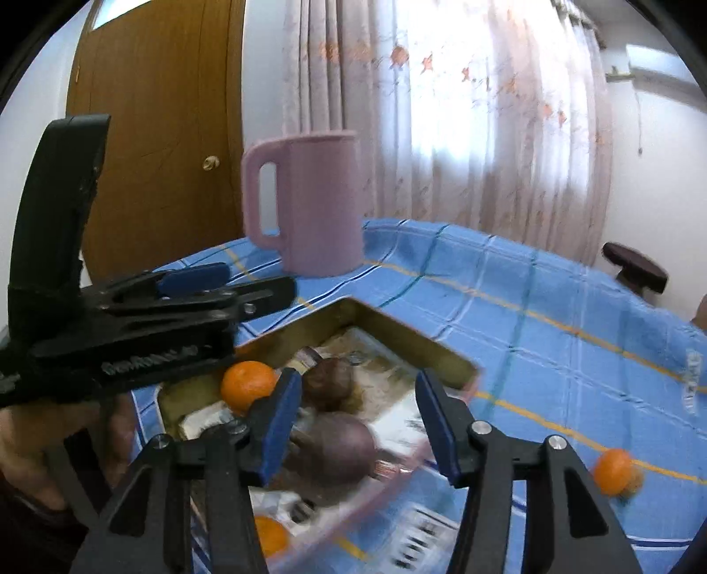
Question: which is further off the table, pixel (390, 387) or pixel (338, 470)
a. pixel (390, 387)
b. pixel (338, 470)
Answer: b

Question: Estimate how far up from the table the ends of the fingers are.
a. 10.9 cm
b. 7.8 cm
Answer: b

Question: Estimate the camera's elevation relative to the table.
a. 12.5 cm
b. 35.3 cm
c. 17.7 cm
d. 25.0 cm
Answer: c

